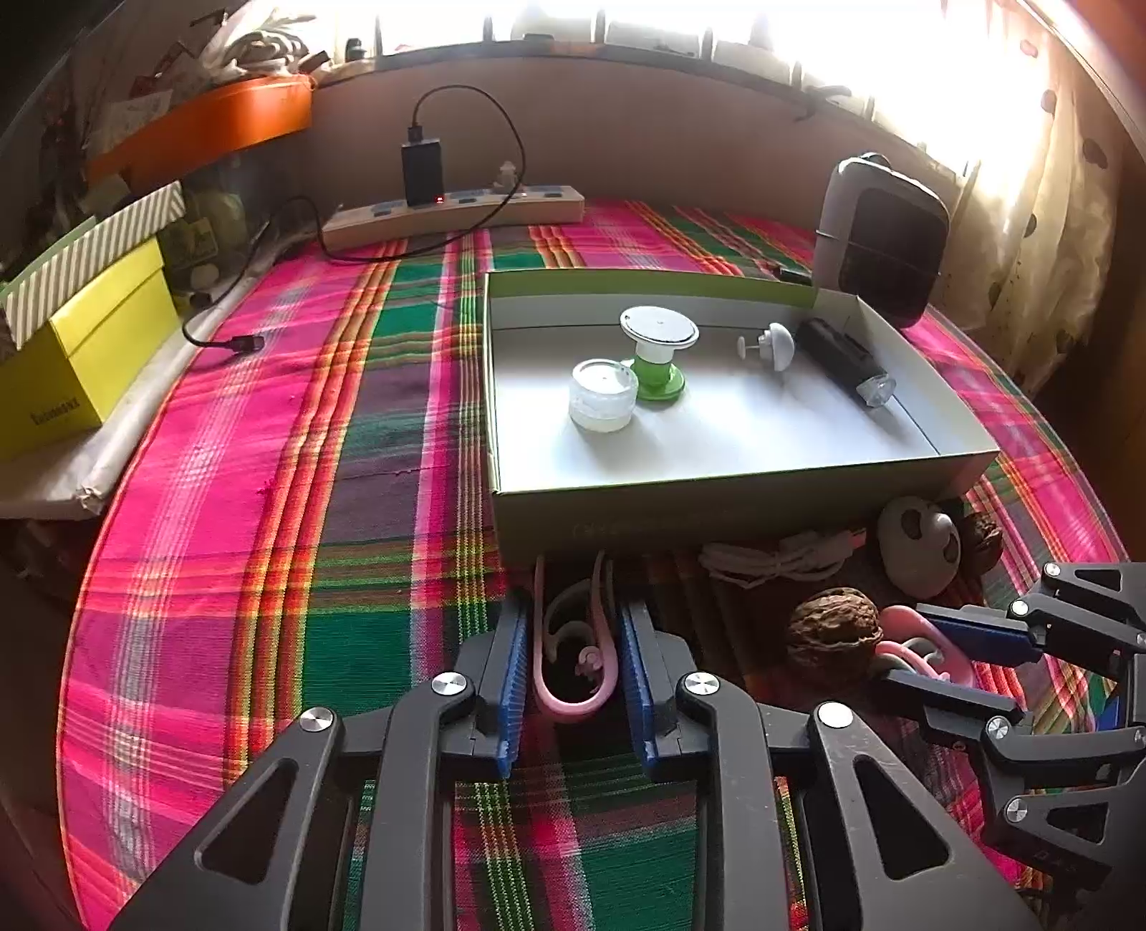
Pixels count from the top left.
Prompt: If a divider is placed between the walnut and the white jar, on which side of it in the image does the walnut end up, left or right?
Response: right

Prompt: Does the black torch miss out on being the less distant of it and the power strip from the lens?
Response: no

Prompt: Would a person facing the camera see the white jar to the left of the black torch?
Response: no

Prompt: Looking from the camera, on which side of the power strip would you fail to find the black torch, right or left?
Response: left

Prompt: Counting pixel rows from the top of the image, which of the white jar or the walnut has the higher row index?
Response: the walnut

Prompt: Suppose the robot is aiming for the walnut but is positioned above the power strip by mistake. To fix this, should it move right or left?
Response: right

